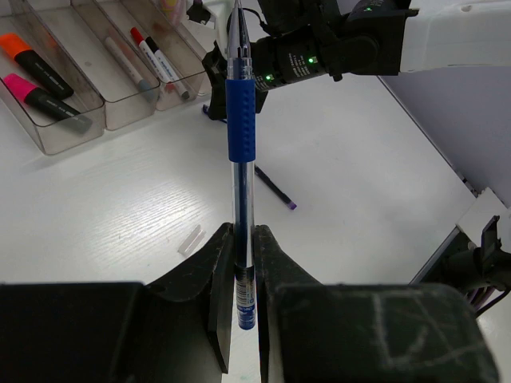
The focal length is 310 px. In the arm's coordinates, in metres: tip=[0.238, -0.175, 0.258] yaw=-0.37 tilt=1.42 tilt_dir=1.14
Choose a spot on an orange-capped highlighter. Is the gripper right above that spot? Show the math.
Orange-capped highlighter: at (32, 56)
Where the gripper would land: (171, 312)
Offset right in the picture ≈ -0.219 m
Offset up in the picture ≈ 0.291 m
Picture right, in the arm's axes = (cos(yaw), sin(yaw)) = (cos(-0.37), sin(-0.37)) = (0.932, -0.362)
Picture up, in the arm's axes = (-sin(yaw), cos(yaw)) = (0.362, 0.932)
Move = offset right × picture right + offset up × picture up = -0.219 × (0.932, -0.362) + 0.291 × (0.362, 0.932) = (-0.099, 0.350) m
New position = tip + move = (0.238, -0.175) + (-0.099, 0.350) = (0.139, 0.175) m
Length of the move = √((-0.099)² + 0.350²) = 0.364 m
Lined up (within 0.02 m)? 0.364 ≥ 0.02, so no
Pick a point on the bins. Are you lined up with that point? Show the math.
Bins: at (76, 135)
Where the gripper would land: (171, 312)
Offset right in the picture ≈ -0.140 m
Offset up in the picture ≈ 0.185 m
Picture right, in the arm's axes = (cos(yaw), sin(yaw)) = (cos(-0.37), sin(-0.37)) = (0.932, -0.362)
Picture up, in the arm's axes = (-sin(yaw), cos(yaw)) = (0.362, 0.932)
Move = offset right × picture right + offset up × picture up = -0.140 × (0.932, -0.362) + 0.185 × (0.362, 0.932) = (-0.064, 0.223) m
New position = tip + move = (0.238, -0.175) + (-0.064, 0.223) = (0.174, 0.048) m
Length of the move = √((-0.064)² + 0.223²) = 0.232 m
Lined up (within 0.02 m)? 0.232 ≥ 0.02, so no
